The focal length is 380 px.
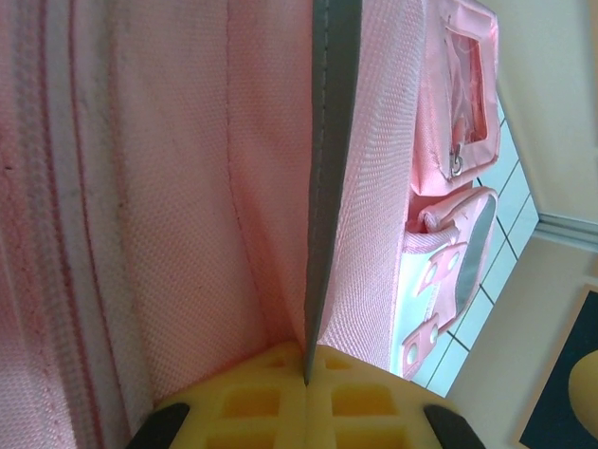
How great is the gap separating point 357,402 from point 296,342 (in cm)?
2.2

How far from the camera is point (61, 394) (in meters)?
0.061

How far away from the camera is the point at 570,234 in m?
0.750

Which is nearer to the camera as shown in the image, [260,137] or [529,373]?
[260,137]

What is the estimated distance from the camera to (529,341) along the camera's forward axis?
0.713 m

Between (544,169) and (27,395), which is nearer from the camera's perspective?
(27,395)

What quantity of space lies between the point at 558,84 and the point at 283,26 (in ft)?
1.795

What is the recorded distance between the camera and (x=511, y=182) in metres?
0.618

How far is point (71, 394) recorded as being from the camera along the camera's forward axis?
6.0cm

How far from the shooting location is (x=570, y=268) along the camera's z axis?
2.407 feet

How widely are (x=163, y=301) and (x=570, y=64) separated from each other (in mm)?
559

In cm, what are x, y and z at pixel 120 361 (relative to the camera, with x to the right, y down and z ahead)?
(-3.0, 2.3, 6.3)

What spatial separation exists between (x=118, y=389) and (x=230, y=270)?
3.0 centimetres

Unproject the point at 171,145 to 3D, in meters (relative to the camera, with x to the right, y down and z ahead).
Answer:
(-0.023, -0.014, 0.067)

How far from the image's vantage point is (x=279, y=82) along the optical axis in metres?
0.078

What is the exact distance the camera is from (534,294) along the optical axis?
74.7 centimetres

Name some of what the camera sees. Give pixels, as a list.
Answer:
- pink fabric [373,168]

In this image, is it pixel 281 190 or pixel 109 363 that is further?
pixel 281 190
